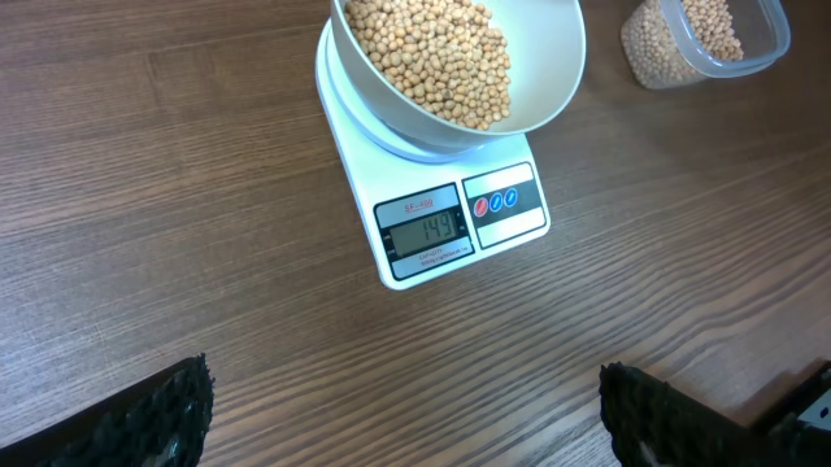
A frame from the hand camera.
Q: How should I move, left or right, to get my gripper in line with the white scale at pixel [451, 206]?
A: Right.
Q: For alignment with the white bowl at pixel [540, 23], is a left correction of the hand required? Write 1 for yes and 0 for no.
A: 0
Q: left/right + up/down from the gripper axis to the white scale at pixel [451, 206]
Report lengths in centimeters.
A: Right by 2.5 cm; down by 4.6 cm.
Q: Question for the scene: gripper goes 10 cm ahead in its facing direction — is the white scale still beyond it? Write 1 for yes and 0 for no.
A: 1
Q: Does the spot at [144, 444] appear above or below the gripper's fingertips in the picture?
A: Below.
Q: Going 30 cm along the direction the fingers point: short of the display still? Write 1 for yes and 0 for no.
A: 0
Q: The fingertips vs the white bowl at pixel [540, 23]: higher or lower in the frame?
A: Lower.
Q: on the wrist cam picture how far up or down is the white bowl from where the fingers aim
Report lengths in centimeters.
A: Up by 7.6 cm.
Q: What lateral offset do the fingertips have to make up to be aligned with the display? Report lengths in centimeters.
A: Right by 0.9 cm.
